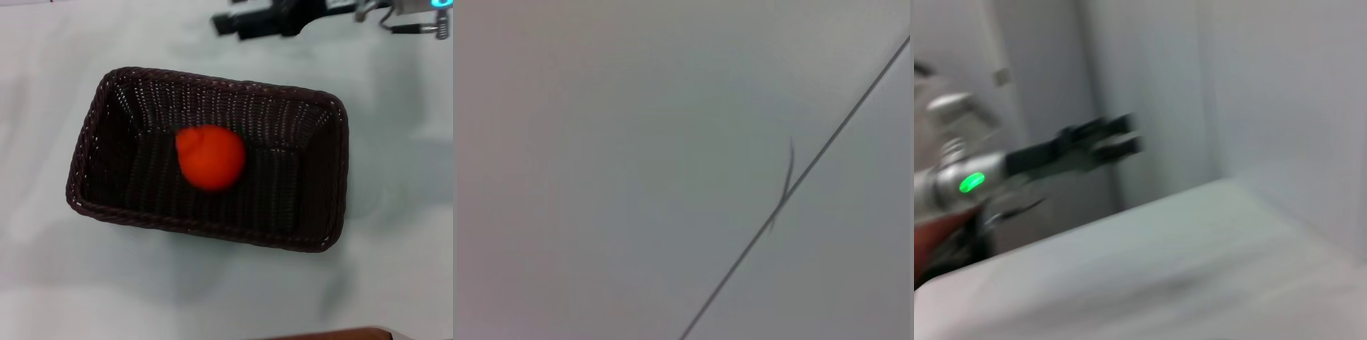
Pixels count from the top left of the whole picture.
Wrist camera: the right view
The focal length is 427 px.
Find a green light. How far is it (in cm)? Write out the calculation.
Location: (973, 183)
Endpoints: (959, 190), (983, 174)
Size in the image = √((983 - 959)² + (190 - 174)²) = 29 px
Physical size ≈ 3.4 cm
Distance from the camera = focal length · physical size / size in the image = 427 · 3.4 / 29 = 50.1 cm
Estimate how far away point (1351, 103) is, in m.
0.51
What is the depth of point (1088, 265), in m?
0.72
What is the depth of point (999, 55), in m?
1.27
